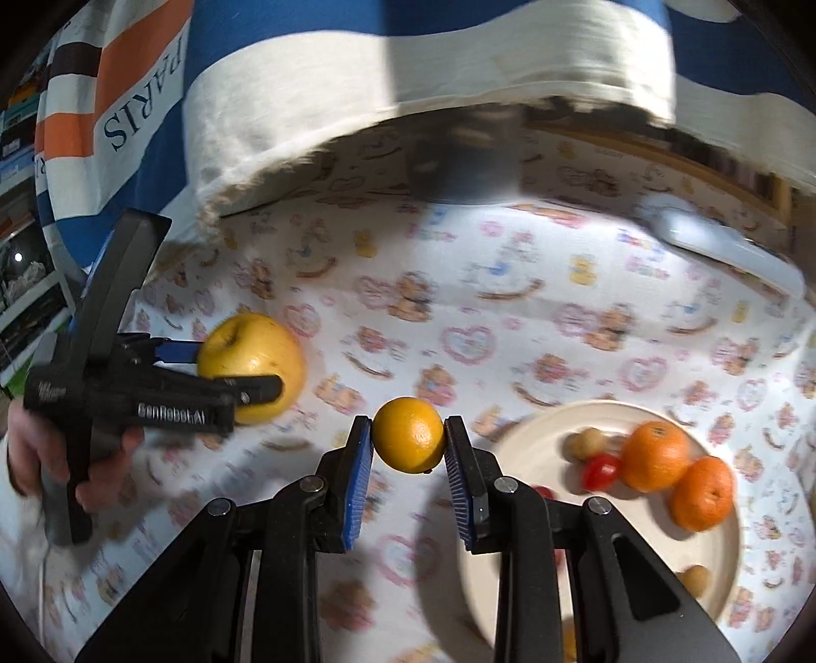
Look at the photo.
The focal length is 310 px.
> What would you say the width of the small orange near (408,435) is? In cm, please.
2.6 centimeters
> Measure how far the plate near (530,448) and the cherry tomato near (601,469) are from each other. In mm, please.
50 millimeters
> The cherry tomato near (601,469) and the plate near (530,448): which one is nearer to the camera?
the cherry tomato
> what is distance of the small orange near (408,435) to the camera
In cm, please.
10.6 centimeters
